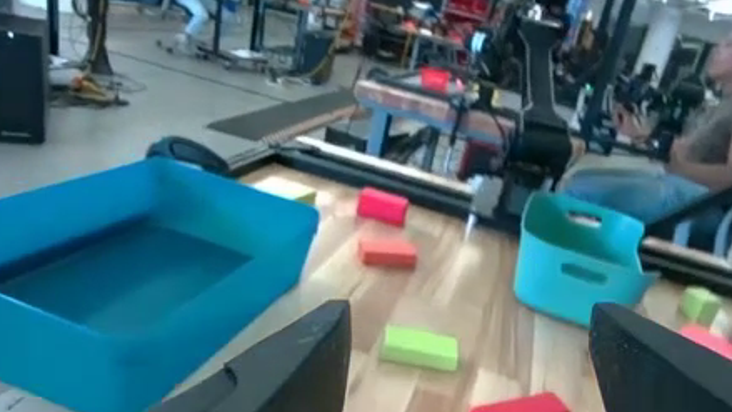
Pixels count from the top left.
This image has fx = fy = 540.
Find which of the blue tray at (79, 286) and the green block at (416, 347) is closer to the robot's fingertips.
Answer: green block
